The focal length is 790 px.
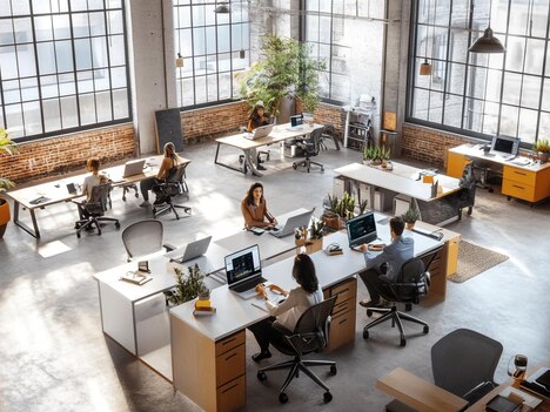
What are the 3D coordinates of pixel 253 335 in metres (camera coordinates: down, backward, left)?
(1.56, -9.54, 0.26)

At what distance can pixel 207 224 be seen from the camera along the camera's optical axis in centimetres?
1311

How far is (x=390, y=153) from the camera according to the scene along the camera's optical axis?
17.0m

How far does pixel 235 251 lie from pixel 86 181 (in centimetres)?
417

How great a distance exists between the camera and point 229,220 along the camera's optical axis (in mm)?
13328

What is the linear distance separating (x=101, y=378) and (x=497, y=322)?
15.9 ft

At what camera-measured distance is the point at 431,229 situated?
10.7 metres

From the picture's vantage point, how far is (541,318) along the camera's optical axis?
391 inches

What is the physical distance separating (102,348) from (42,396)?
3.50 ft

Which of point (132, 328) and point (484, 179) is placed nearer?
point (132, 328)

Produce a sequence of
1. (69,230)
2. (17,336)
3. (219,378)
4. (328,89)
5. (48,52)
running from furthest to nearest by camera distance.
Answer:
(328,89), (48,52), (69,230), (17,336), (219,378)

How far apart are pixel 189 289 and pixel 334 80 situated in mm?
10634

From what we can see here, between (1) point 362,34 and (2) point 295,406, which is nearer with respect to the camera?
(2) point 295,406

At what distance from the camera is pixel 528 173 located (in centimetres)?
1380

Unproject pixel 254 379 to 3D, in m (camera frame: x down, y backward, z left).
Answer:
(1.88, -8.58, 0.22)

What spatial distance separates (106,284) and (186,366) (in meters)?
1.51

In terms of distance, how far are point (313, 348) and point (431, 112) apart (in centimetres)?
936

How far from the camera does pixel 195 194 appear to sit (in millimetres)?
14632

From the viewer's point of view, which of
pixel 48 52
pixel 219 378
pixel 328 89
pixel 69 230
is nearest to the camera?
pixel 219 378

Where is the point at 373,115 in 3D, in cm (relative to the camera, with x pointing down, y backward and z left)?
(-194, -1701, -210)

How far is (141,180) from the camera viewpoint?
1364 centimetres

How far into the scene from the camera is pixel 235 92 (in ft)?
61.1

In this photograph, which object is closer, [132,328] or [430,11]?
[132,328]
